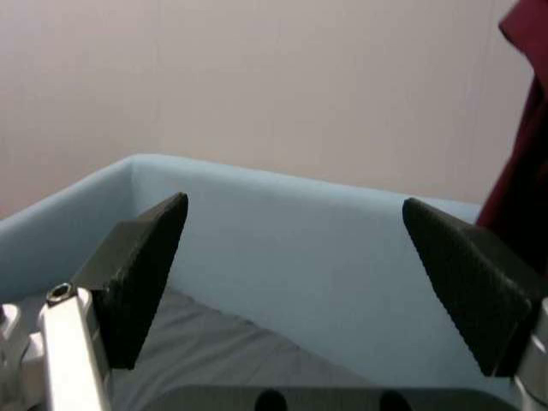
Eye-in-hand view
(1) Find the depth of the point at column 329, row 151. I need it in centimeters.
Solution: 87.9
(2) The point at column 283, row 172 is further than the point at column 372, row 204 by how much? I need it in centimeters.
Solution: 21.8
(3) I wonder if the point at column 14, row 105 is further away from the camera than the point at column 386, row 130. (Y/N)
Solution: Y
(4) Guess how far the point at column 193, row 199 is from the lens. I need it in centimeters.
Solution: 97.1
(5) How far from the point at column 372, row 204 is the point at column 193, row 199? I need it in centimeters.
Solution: 59.1
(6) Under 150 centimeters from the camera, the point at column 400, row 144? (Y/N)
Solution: Y
